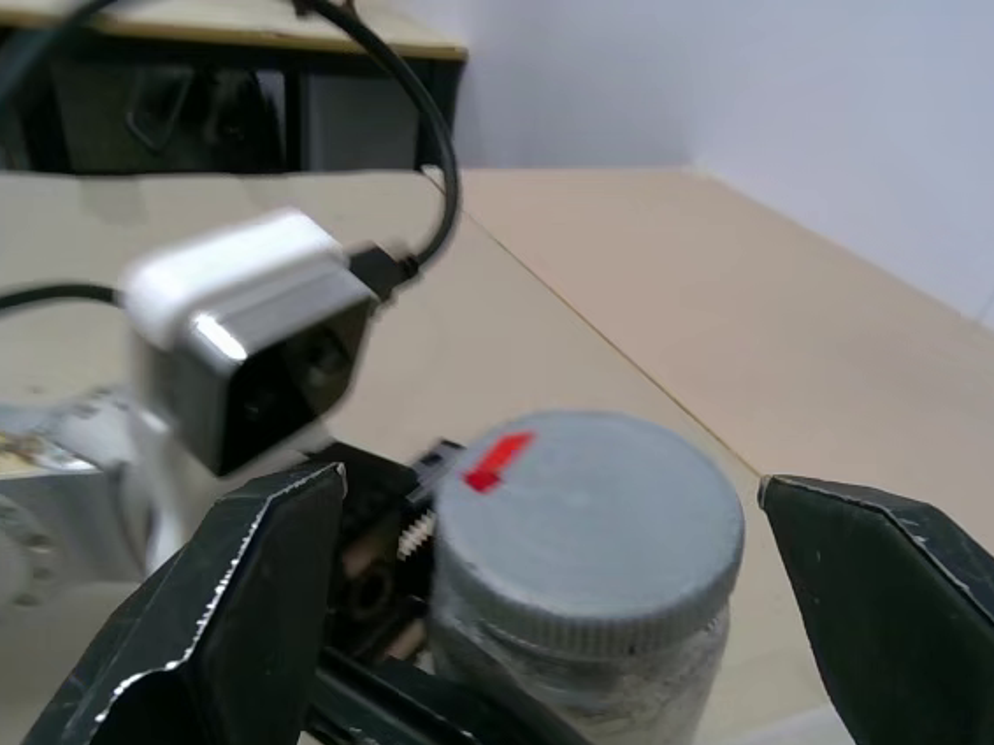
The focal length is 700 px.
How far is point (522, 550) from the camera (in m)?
0.103
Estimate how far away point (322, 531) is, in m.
0.090
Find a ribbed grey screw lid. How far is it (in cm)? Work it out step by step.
Pixel: (590, 531)
Edges: (435, 532), (741, 537)
Size in pixels = sqrt((741 - 435)^2 + (537 - 532)^2) = 306 px
Real size ≈ 4.8 cm
Depth = focal length * real size / size in pixels = 700 * 4.8 / 306 = 11.0 cm
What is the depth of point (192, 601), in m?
0.063
